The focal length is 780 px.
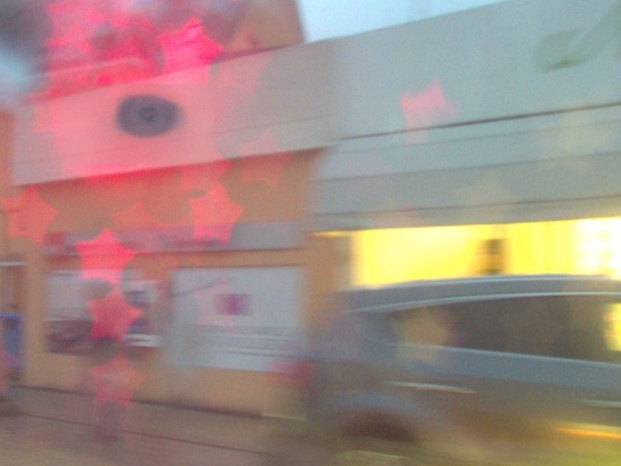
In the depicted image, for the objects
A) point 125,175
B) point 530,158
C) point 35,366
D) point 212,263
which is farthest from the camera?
point 35,366

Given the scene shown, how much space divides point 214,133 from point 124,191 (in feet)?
7.04

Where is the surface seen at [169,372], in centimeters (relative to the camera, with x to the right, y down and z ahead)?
(-218, 210, 1189)

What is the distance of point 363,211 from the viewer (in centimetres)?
931

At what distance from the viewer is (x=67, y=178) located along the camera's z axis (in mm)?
13152

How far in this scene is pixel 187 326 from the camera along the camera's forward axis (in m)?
11.9

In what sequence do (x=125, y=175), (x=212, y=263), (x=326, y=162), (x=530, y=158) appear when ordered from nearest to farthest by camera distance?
(x=530, y=158) < (x=326, y=162) < (x=212, y=263) < (x=125, y=175)

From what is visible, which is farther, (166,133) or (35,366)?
(35,366)

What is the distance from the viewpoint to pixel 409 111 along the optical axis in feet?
33.5

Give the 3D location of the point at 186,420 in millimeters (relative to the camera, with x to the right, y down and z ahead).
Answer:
(-1865, 2753, 11569)

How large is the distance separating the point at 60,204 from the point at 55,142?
3.53 ft

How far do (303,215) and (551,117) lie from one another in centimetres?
337

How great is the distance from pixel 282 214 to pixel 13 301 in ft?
33.6

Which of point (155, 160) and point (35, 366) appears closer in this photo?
point (155, 160)

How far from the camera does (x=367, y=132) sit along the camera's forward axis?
34.3ft

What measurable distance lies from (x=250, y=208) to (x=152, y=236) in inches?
72.1

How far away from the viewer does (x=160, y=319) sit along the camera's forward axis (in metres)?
11.8

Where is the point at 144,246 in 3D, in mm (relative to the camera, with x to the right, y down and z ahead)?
(-2644, 193, 12222)

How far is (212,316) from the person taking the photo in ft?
38.3

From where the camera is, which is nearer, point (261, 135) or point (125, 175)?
point (261, 135)

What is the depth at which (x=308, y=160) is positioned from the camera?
36.1 ft

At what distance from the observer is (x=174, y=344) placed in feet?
39.3

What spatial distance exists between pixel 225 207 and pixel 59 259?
366 cm
